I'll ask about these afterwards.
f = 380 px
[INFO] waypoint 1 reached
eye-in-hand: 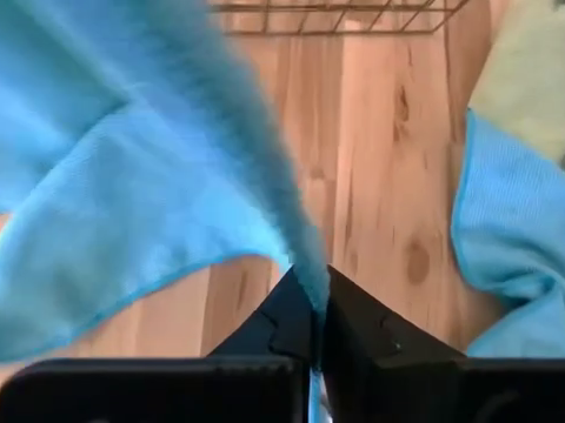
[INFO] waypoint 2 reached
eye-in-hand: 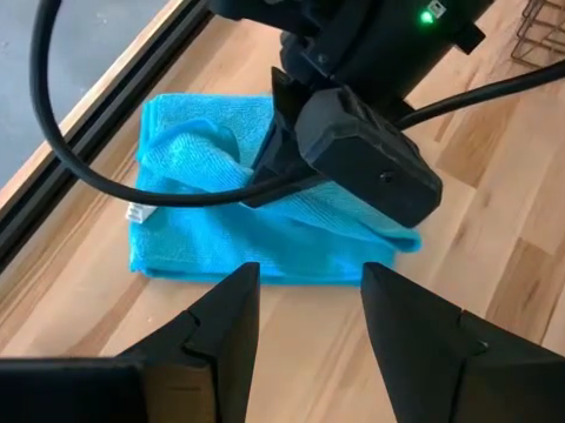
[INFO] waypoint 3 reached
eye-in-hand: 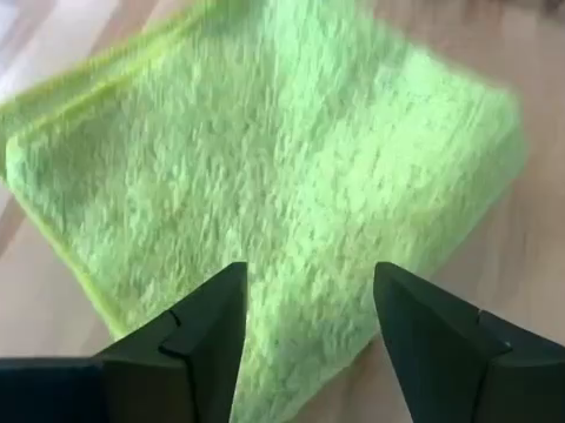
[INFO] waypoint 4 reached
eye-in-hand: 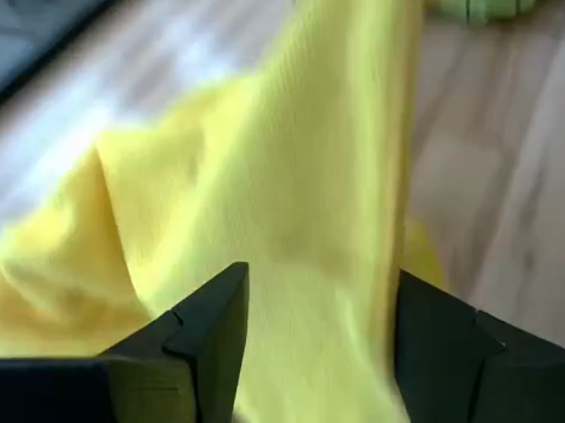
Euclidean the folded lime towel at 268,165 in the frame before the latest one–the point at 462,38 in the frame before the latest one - 113 millimetres.
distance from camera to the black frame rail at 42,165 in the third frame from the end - 270 millimetres.
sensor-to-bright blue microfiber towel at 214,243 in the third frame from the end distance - 264 millimetres.
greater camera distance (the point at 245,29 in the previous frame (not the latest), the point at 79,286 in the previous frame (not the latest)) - The point at 245,29 in the previous frame (not the latest).
